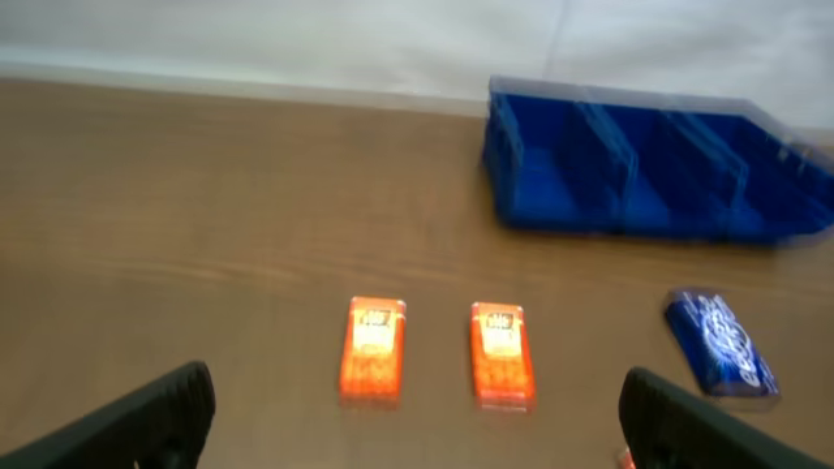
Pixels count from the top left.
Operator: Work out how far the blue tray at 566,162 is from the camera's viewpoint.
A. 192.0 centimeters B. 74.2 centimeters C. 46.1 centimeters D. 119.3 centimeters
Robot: C
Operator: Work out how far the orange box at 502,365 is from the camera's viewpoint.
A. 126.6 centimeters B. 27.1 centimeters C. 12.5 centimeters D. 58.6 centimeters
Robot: B
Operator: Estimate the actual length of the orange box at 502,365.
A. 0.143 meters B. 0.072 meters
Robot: B
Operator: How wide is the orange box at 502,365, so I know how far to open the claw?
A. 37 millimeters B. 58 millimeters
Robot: A
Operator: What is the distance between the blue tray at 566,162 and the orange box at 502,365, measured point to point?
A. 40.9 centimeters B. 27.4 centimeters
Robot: B
